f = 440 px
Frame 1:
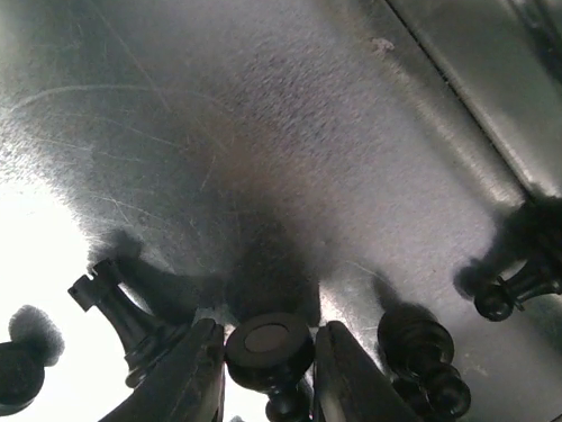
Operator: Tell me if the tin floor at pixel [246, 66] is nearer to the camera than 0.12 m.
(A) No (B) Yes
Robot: B
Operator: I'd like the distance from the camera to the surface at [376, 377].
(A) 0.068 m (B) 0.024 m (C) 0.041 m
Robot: A
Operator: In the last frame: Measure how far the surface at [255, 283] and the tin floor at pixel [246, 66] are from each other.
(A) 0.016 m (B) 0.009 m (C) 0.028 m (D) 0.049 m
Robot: D
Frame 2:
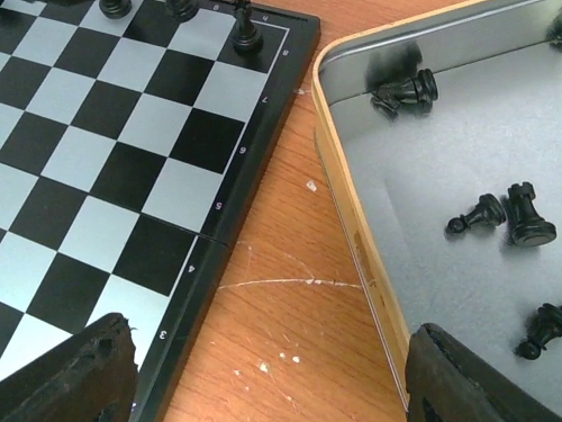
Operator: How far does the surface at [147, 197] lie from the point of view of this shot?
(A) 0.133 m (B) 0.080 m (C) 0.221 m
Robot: C
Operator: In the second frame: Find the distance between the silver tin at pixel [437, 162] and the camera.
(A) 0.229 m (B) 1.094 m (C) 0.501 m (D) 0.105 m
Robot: A
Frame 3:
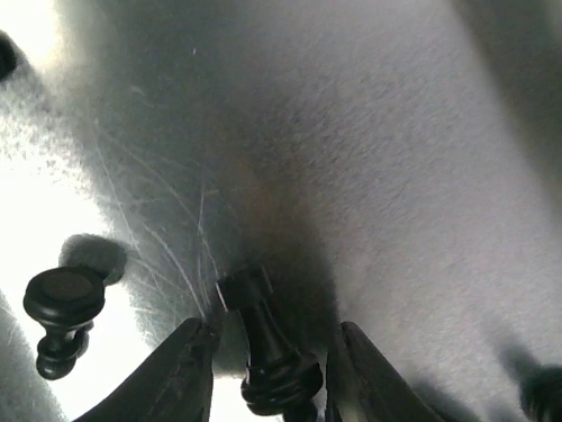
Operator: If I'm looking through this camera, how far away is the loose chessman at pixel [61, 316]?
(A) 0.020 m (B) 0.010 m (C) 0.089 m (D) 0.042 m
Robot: C
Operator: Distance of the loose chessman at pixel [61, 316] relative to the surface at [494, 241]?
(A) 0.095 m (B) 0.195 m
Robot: A
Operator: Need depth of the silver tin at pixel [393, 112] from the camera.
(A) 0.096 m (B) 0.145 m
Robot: A
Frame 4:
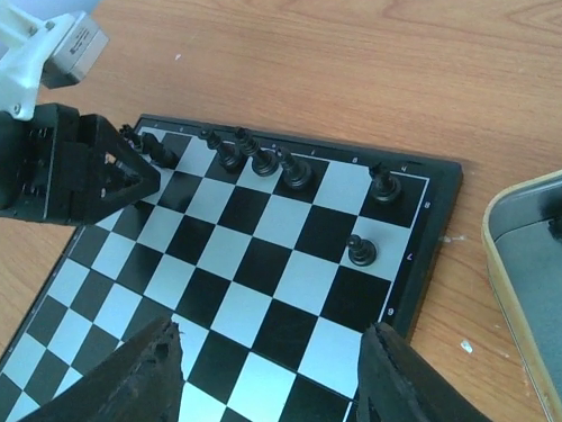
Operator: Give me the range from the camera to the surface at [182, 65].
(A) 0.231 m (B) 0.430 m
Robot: B
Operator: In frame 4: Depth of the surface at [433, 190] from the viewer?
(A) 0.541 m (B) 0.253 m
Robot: B
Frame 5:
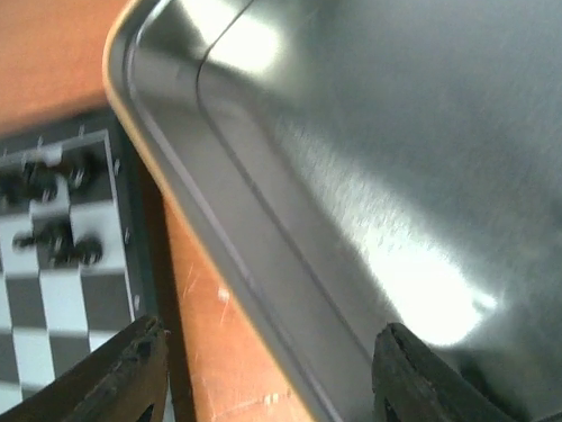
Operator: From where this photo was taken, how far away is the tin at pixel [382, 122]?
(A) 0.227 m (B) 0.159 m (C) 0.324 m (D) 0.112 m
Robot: B
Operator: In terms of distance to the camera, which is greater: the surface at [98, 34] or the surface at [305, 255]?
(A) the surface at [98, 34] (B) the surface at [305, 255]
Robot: A
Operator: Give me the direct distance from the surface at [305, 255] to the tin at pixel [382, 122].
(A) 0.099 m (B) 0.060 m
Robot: B
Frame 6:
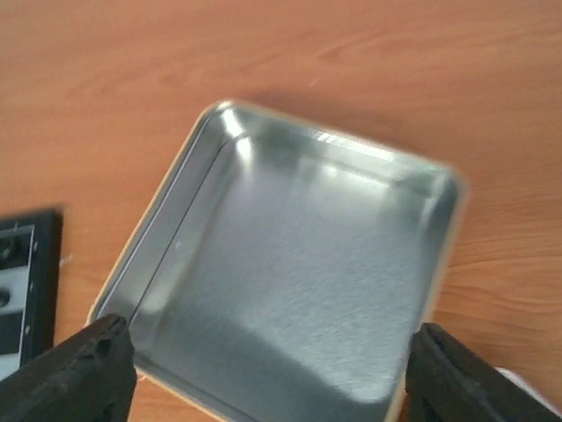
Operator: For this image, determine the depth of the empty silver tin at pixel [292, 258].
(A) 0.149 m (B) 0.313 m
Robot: B
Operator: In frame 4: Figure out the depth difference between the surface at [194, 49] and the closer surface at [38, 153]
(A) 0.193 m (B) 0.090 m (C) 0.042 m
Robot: A
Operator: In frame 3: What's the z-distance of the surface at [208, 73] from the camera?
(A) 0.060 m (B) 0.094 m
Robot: B
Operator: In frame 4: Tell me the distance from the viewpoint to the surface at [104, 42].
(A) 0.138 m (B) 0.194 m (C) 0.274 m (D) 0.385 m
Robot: C
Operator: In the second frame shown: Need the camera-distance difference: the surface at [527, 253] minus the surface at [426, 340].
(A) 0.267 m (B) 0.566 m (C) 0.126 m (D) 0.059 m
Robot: C
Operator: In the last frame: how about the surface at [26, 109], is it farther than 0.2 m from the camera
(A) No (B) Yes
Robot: B
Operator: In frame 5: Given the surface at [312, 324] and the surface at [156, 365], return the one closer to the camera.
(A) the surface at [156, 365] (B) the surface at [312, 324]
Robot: A
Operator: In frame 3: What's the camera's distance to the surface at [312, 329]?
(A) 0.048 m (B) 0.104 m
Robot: B
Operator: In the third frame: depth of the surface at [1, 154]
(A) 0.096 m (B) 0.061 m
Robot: A
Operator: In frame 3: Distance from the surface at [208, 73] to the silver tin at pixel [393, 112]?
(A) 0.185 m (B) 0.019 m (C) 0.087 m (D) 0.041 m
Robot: D
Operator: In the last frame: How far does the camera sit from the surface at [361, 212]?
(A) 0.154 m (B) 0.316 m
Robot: B
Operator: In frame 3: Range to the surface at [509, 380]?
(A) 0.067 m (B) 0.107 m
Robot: B
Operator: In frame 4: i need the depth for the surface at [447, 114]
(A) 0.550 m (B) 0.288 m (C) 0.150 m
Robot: B
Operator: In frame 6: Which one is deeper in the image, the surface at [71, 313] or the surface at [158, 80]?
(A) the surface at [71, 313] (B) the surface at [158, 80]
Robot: B
